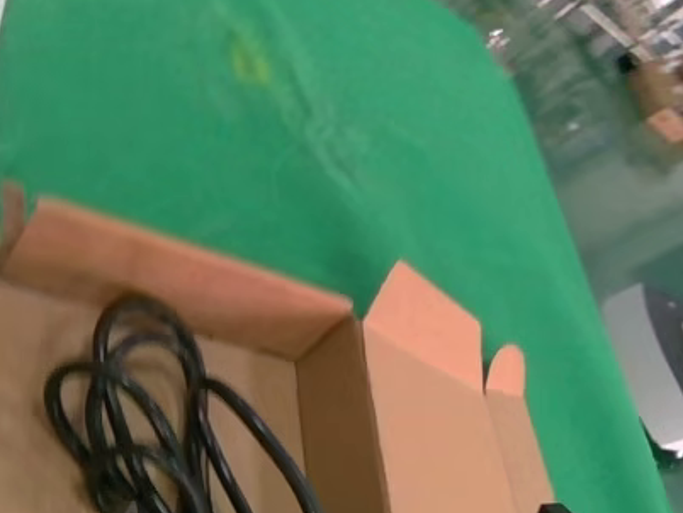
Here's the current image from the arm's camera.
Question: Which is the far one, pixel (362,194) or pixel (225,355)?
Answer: Probably pixel (362,194).

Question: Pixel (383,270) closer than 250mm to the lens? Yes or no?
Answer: no

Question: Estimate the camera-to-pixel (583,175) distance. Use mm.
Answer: Maybe 3297mm.

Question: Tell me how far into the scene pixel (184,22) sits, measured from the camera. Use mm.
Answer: It's 476mm away.

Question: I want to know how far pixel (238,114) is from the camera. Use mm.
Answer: About 465mm from the camera.

